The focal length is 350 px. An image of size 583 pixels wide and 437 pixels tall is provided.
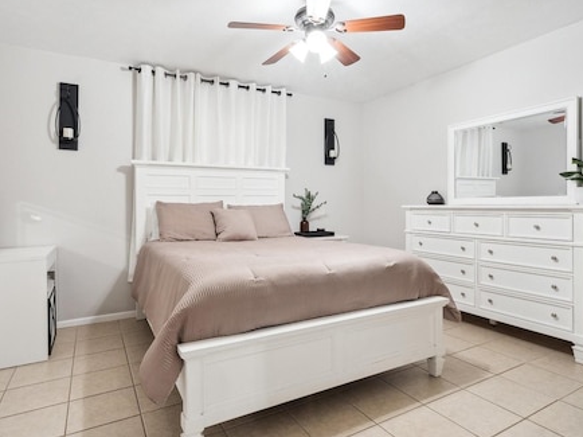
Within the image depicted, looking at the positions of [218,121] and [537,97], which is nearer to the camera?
[537,97]

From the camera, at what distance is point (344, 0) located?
2487 millimetres

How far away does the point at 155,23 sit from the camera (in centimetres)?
275

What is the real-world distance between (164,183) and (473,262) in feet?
9.79

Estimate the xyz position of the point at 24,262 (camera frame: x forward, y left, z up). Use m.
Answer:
(2.38, 1.85, -0.31)

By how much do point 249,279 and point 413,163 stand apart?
3.25 metres

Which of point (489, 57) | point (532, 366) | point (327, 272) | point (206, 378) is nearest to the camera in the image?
point (206, 378)

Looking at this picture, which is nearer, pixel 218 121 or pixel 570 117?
pixel 570 117

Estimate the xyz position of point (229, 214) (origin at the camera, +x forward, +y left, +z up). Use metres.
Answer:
(3.37, 0.61, 0.04)

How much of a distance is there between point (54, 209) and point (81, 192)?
0.27 metres

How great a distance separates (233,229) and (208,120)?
133cm

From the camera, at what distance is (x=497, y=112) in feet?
11.3

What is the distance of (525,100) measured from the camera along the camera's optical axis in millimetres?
3218

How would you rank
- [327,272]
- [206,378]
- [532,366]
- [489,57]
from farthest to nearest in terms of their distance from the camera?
[489,57] > [532,366] > [327,272] > [206,378]

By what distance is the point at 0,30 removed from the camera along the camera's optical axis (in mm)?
2780

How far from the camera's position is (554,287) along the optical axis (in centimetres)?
266

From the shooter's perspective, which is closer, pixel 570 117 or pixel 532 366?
pixel 532 366

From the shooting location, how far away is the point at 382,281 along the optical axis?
207 centimetres

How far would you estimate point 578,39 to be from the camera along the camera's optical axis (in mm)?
2893

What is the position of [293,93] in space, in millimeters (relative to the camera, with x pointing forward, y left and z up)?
(4466, -13, 1565)

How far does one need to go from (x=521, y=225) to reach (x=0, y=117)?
4.44 m

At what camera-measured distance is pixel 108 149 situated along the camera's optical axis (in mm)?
3402

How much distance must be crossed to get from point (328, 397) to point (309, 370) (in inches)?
15.1
